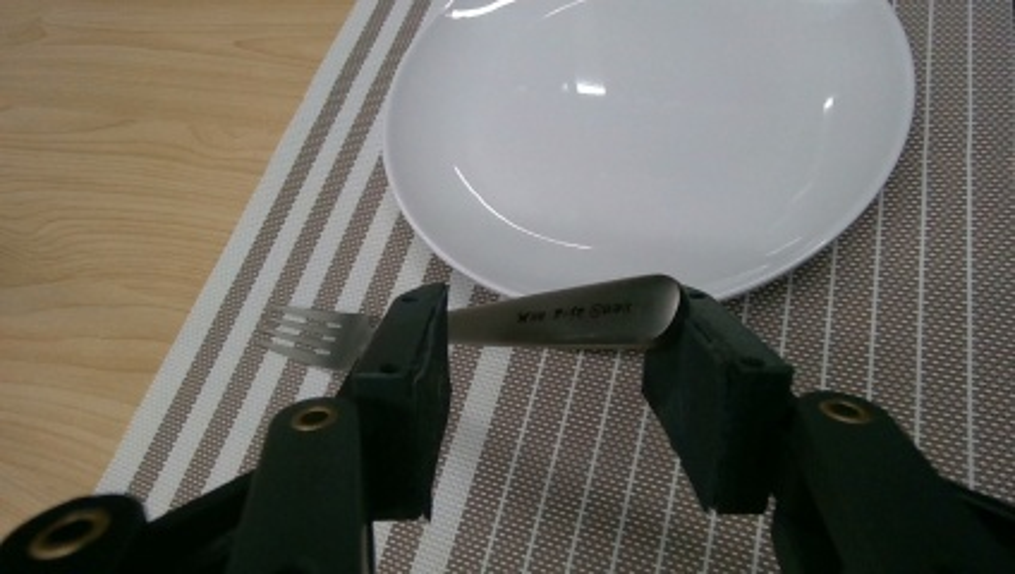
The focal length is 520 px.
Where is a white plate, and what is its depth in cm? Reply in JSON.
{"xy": [647, 132], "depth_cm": 21.3}
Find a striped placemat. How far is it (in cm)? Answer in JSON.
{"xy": [563, 477], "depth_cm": 17.0}
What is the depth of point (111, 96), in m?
0.31
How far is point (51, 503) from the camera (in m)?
0.21
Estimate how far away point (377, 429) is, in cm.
7.3
